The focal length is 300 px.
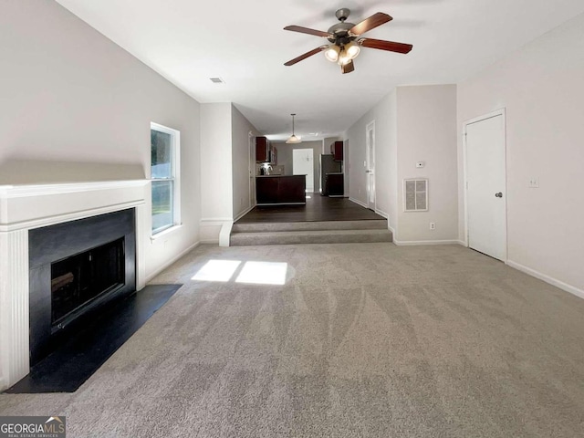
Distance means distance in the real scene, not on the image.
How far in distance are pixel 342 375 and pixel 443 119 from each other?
15.3ft

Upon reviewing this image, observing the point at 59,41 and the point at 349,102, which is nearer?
the point at 59,41

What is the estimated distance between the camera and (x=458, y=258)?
424cm

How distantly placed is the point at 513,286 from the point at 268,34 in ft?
12.1

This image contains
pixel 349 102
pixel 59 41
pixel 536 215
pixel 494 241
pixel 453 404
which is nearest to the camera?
pixel 453 404

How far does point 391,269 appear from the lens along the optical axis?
3.81m

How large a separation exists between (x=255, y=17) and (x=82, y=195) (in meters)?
2.19

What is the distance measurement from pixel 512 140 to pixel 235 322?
3.91 m

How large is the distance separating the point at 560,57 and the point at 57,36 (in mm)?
4615

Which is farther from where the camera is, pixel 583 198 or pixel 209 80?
pixel 209 80

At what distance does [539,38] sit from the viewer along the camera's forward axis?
10.5ft

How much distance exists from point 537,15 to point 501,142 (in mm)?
1494

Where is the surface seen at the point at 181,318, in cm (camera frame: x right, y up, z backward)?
(-97, -87, -258)

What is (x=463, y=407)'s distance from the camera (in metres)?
1.49

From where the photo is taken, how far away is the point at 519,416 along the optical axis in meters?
1.43

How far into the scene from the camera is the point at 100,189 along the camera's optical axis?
2648 millimetres

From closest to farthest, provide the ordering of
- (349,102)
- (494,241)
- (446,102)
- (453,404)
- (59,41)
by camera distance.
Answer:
(453,404) < (59,41) < (494,241) < (446,102) < (349,102)

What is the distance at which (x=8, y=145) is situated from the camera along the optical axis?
6.24 feet

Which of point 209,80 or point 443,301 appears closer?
point 443,301

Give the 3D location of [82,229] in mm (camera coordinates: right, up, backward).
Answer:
(-1750, -88, -2471)

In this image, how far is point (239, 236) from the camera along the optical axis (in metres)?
5.34

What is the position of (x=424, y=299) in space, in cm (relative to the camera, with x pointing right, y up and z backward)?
(129, -78, -286)

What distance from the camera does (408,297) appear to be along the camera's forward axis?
2908mm
